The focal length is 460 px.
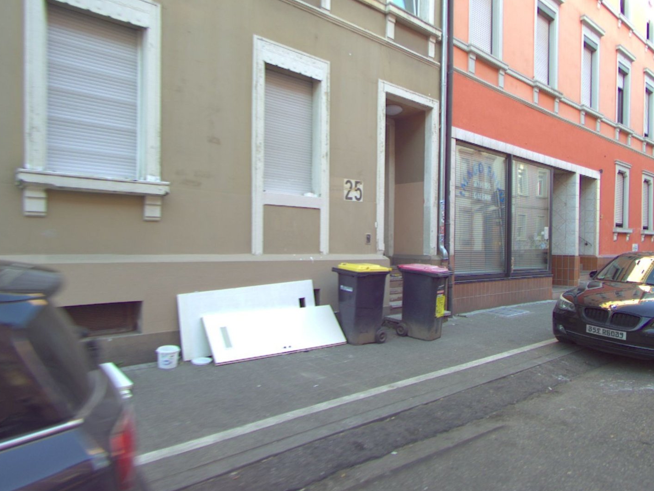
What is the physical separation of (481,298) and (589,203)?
6860mm

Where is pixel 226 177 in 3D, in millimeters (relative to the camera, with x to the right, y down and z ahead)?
(-1274, -827, 5771)

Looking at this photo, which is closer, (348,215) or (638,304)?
(638,304)

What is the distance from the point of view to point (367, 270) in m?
6.11

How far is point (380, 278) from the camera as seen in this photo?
20.9 ft

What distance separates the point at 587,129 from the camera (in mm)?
13193

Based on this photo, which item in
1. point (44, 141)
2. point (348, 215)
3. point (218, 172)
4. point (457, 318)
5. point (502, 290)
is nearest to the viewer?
point (44, 141)

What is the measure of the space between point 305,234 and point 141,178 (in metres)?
2.41

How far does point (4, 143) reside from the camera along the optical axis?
425 cm

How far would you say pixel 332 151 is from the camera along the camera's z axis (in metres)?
6.92

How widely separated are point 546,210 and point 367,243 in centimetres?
678

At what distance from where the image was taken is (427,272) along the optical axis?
6723 mm

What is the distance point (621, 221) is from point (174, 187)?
15.5 m

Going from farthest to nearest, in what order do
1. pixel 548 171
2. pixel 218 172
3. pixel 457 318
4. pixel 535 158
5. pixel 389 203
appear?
pixel 548 171 → pixel 535 158 → pixel 389 203 → pixel 457 318 → pixel 218 172

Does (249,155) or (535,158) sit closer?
(249,155)

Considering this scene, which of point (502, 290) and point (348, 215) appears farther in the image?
point (502, 290)

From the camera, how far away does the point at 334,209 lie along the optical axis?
693cm

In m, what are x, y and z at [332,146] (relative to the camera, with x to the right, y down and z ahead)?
(0.08, -1.44, 6.94)

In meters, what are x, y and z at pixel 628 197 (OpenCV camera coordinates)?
(10.23, -1.56, 15.71)

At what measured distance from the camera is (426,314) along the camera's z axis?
6.77 m

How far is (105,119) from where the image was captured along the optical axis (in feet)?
16.4

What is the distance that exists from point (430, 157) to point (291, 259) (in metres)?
3.75

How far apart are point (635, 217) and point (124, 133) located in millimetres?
16859
